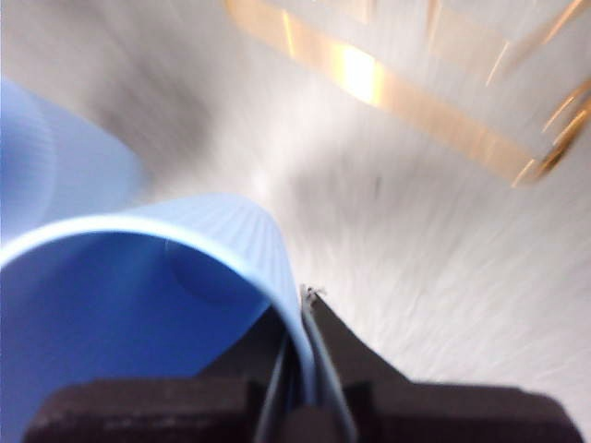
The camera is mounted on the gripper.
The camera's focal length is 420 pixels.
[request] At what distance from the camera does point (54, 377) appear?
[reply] About 119 millimetres.
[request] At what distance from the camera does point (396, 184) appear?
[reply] About 255 millimetres.
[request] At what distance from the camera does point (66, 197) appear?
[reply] About 201 millimetres.
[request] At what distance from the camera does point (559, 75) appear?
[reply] About 235 millimetres.
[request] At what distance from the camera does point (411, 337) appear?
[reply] About 260 millimetres.
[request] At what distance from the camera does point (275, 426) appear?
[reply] About 85 millimetres.
